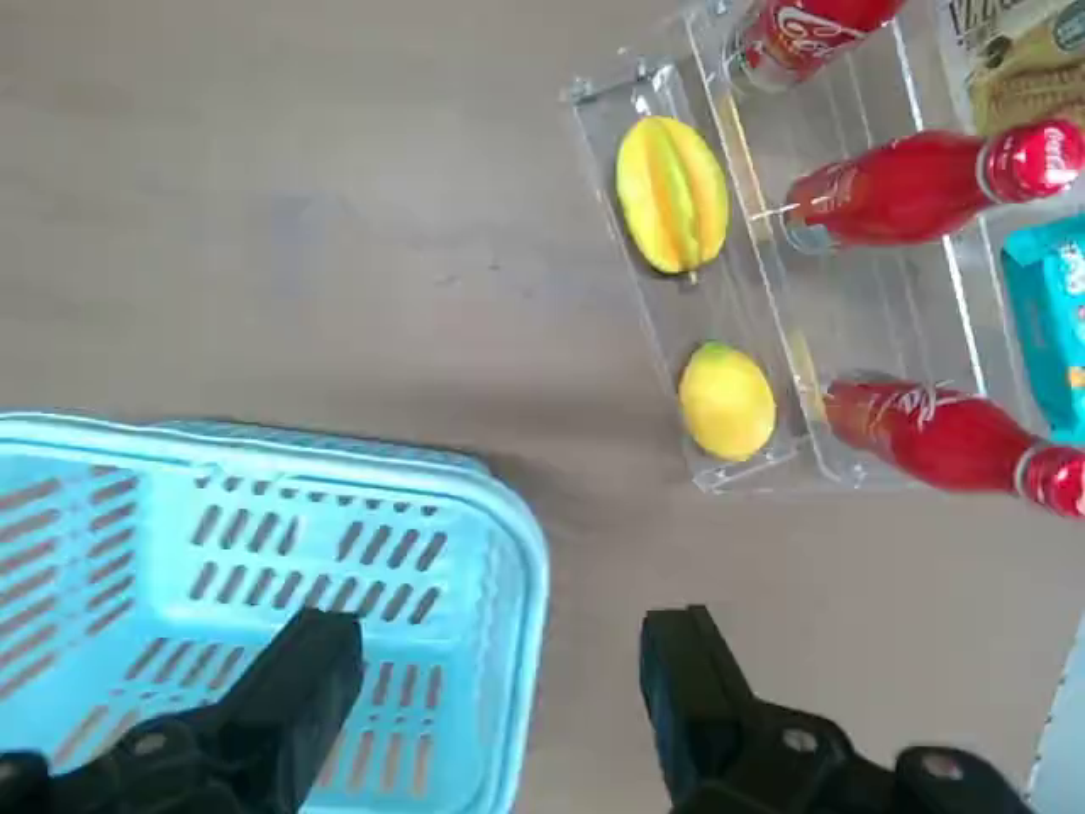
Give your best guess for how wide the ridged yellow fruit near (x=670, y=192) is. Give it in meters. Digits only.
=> 0.072
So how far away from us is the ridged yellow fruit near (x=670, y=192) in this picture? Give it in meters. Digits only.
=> 0.424
